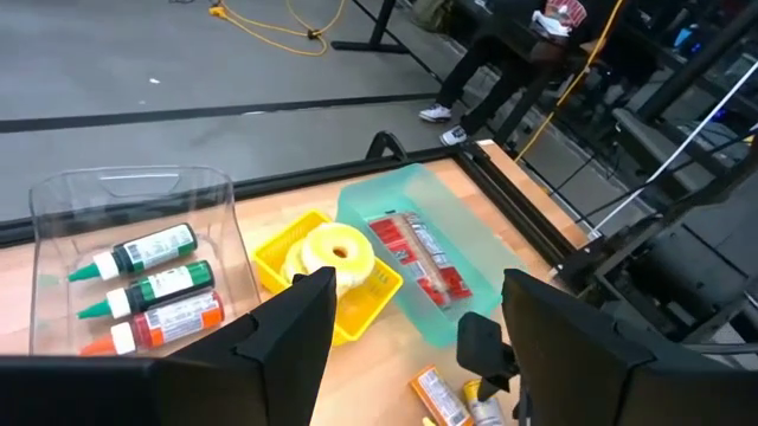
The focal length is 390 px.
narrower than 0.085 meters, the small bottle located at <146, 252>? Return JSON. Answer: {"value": true}
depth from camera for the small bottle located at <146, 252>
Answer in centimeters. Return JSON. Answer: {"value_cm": 41.2}
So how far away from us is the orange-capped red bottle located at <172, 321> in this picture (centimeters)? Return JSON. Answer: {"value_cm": 37.4}
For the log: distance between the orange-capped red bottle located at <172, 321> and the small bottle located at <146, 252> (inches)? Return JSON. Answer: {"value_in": 3.5}
